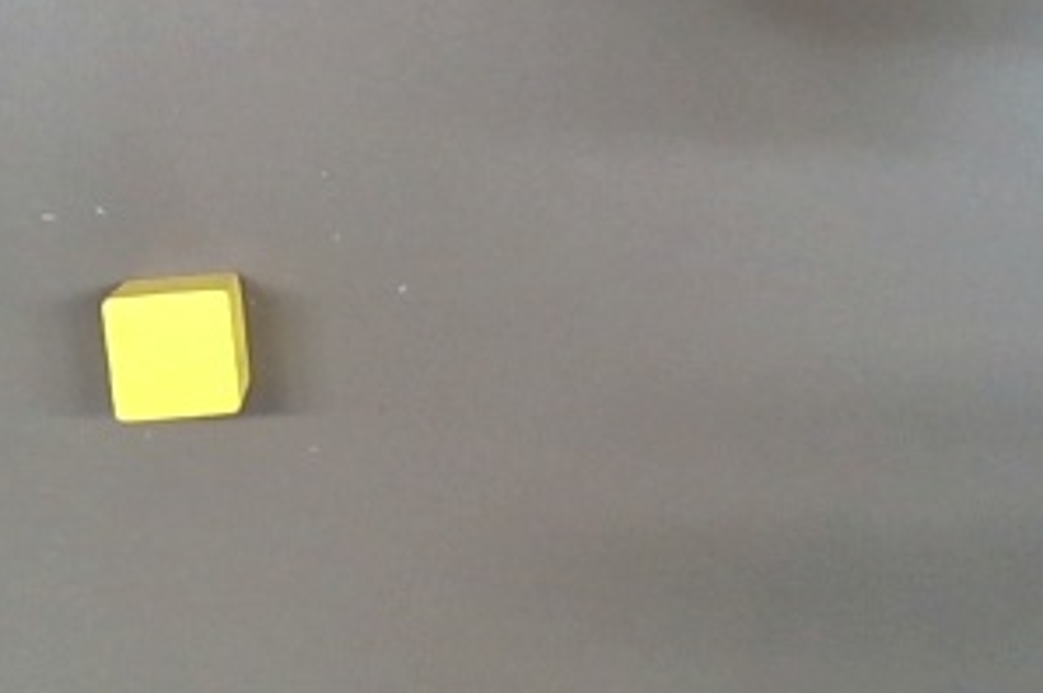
i wonder if the yellow block near (180, 362) is wider than 2 cm
Yes or no?
yes
